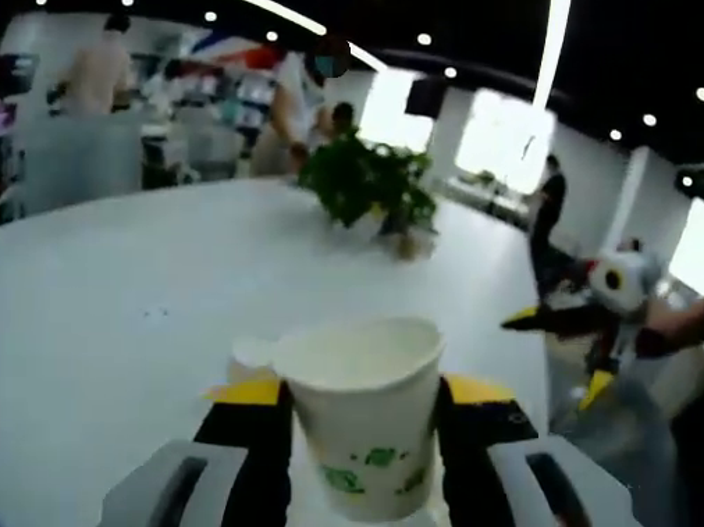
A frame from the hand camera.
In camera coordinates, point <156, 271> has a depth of 0.46 m.
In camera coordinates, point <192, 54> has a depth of 3.41 m.
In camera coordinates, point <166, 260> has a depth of 0.51 m.
